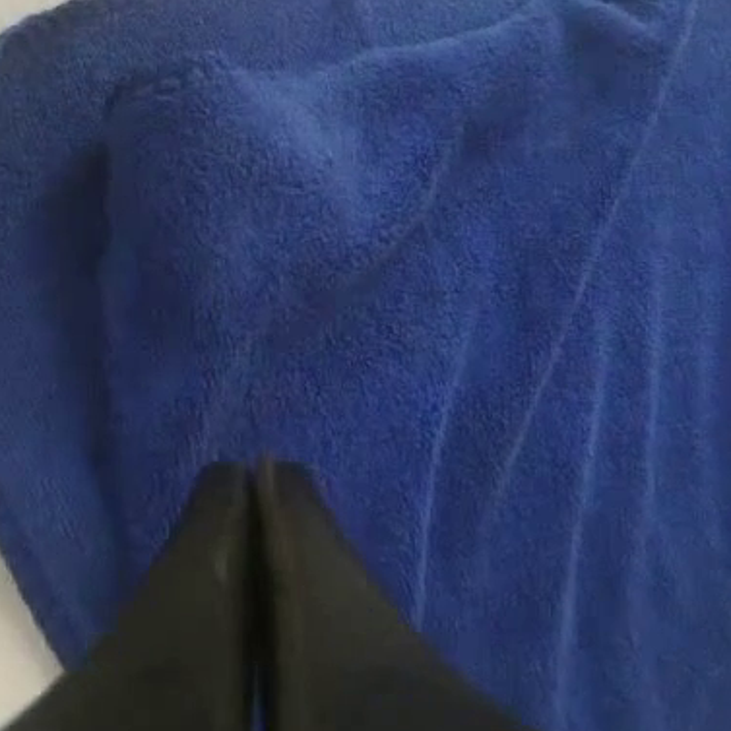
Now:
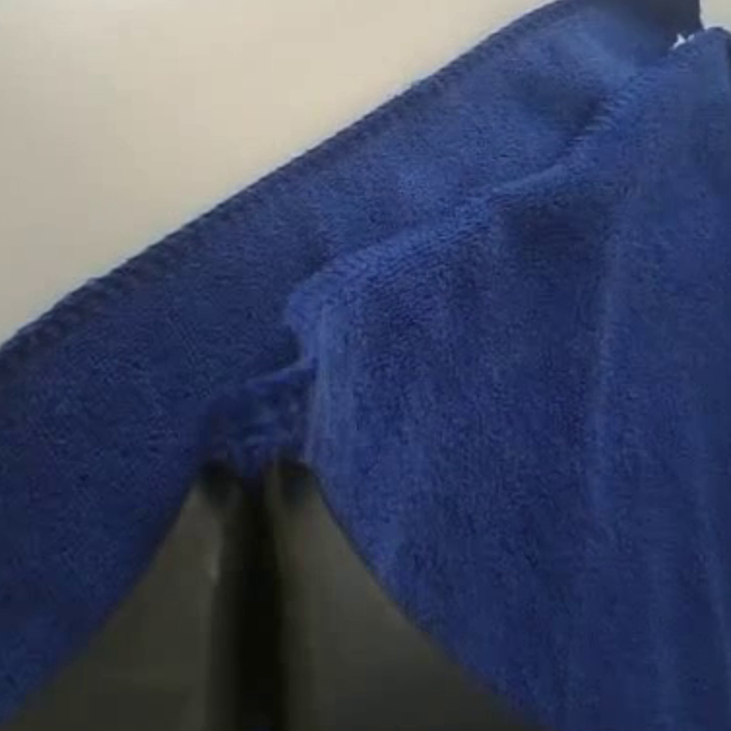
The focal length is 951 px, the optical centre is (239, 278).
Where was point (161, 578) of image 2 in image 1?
on the gripper
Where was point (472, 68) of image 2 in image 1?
out of view
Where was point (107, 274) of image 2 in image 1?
out of view
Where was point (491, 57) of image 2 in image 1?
out of view
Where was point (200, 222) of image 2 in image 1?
out of view
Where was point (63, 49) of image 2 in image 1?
out of view
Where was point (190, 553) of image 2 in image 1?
on the gripper
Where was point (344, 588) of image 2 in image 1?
on the gripper
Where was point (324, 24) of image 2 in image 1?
out of view
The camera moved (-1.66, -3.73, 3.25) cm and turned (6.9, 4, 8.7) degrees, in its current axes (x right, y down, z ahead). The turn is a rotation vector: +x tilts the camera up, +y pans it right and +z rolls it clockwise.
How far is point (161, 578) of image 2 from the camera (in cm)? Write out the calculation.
Match in image 1: it moves with the camera, so can't triangulate
Depth ≈ 8.8 cm
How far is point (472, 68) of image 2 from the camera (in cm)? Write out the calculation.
Match in image 1: out of view, so can't triangulate
Depth ≈ 24.7 cm
